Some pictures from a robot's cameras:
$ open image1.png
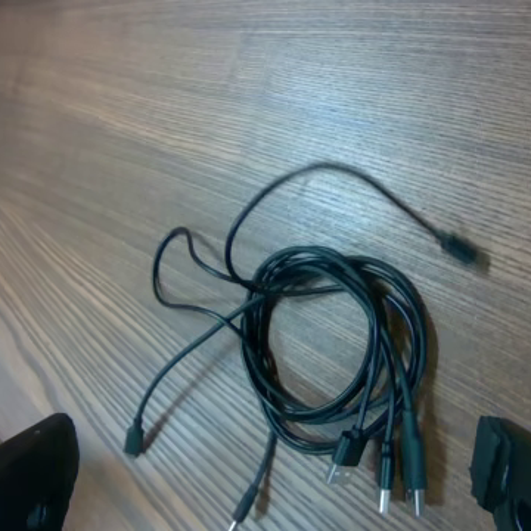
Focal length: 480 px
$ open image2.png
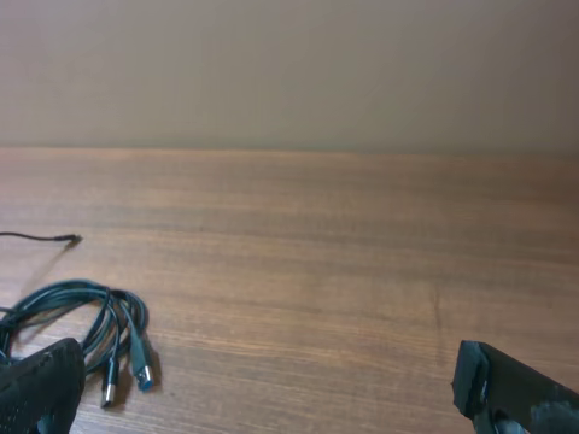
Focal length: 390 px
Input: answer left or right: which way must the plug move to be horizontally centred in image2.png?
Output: right
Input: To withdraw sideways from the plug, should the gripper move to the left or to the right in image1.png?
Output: left
